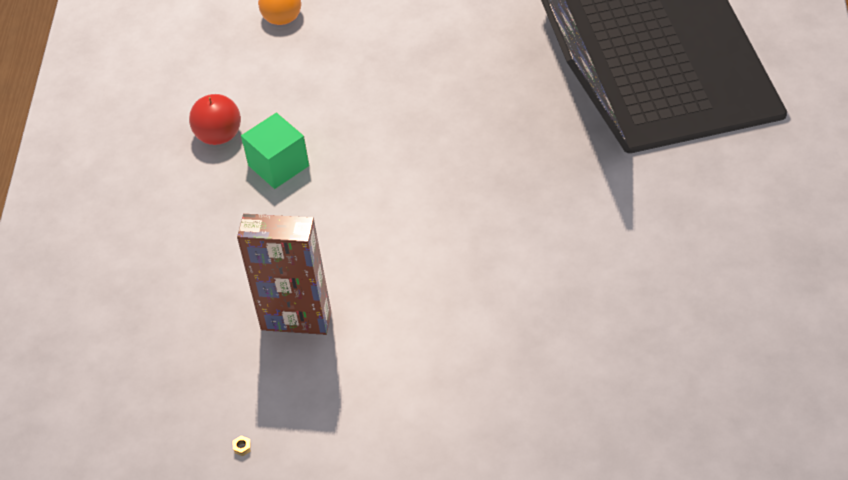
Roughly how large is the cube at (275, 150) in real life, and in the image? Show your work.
Real span ≈ 8.5 cm
Opposite edges: (258, 124), (293, 176)
Apparent span = √((293 - 258)² + (176 - 124)²) = 63 px
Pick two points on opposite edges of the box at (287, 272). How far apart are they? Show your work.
Real span ≈ 9.3 cm
Opposite edges: (248, 280), (322, 266)
Apparent span = √((322 - 248)² + (280 - 266)²) = 75 px
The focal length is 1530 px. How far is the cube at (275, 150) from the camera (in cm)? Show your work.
Depth = focal length · real span / apparent span = 1530 · 8.5 / 63 = 206.4 cm
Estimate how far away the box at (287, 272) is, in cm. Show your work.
Depth = focal length · real span / apparent span = 1530 · 9.3 / 75 = 189.7 cm
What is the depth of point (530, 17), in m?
2.26
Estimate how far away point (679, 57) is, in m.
2.17
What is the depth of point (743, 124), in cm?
208.2
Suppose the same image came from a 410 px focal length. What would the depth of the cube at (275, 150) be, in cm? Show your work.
Depth = focal length · real span / apparent span = 410 · 8.5 / 63 = 55.3 cm
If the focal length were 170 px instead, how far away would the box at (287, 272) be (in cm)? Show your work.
Depth = focal length · real span / apparent span = 170 · 9.3 / 75 = 21.1 cm
